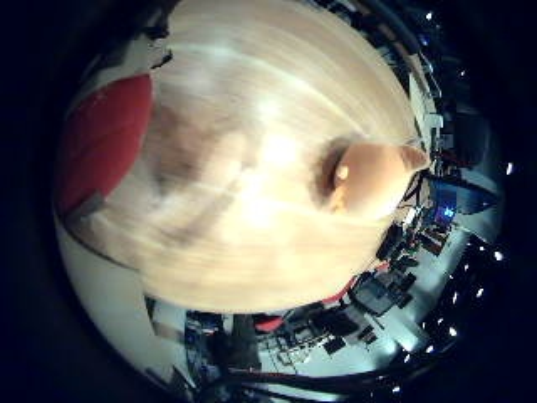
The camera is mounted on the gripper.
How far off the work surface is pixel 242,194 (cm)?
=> 0.0 centimetres
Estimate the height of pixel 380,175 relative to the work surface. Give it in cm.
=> 7.8 centimetres
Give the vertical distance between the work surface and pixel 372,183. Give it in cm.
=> 7.2 centimetres
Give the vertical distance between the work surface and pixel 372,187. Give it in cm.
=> 7.3 centimetres
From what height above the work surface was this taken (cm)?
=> 14.8 centimetres
